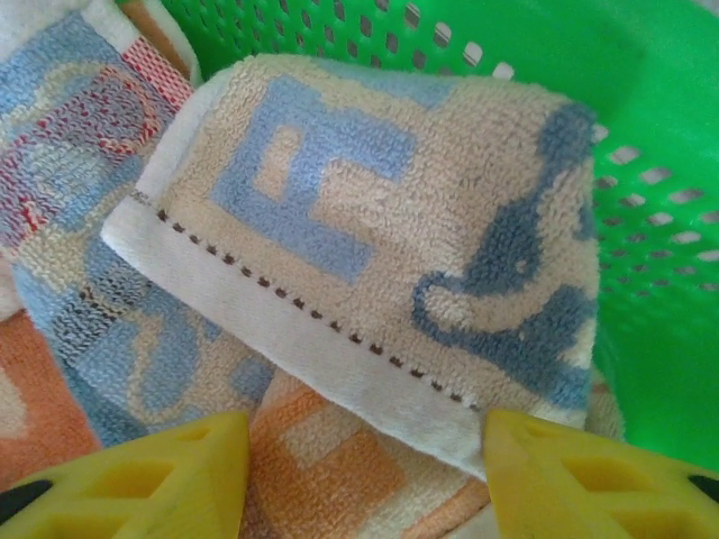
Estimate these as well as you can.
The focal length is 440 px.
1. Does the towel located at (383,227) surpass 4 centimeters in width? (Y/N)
Y.
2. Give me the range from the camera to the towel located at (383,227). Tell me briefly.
The towel located at (383,227) sits 8.8 centimeters from the camera.
